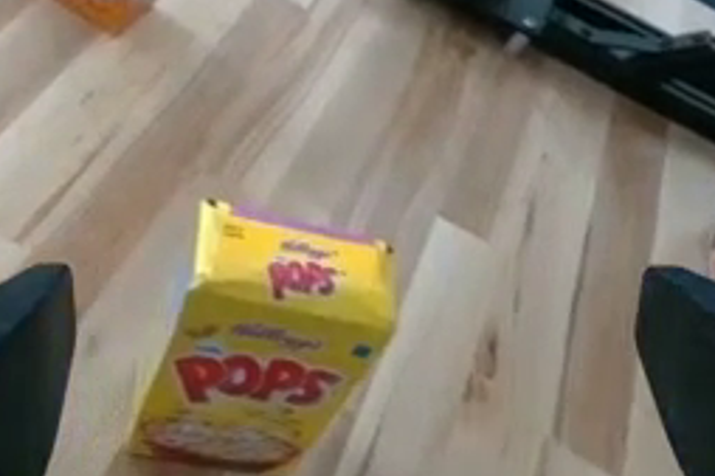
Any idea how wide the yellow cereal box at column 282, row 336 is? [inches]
Probably around 2.8 inches.

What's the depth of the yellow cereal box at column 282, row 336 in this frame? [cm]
That's 31.6 centimeters.

